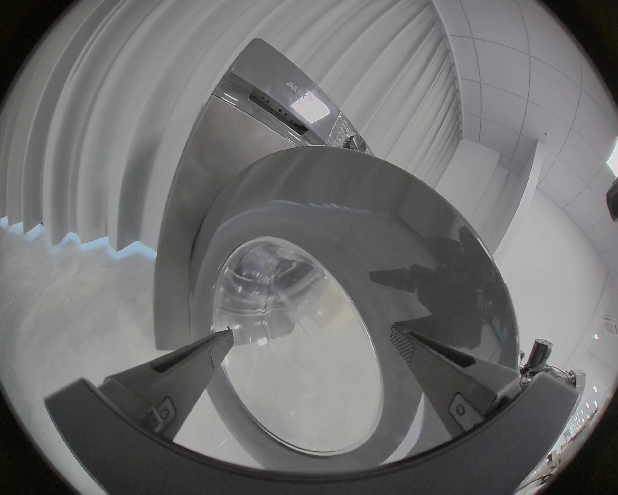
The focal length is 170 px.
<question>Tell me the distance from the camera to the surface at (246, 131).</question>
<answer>Estimated at 9.0 in.</answer>
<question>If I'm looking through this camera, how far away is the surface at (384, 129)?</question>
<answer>40.7 in from the camera.</answer>
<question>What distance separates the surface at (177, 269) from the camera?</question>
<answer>Its depth is about 11.6 in.</answer>
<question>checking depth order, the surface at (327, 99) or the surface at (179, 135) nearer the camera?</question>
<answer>the surface at (179, 135)</answer>
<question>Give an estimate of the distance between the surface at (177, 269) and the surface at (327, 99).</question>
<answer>~18.0 in</answer>
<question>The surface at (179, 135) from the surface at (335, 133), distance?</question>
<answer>About 11.2 in.</answer>
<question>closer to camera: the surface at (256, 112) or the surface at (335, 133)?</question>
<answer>Closer: the surface at (256, 112)</answer>
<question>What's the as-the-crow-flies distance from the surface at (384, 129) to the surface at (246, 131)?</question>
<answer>I'd say 49.9 in.</answer>
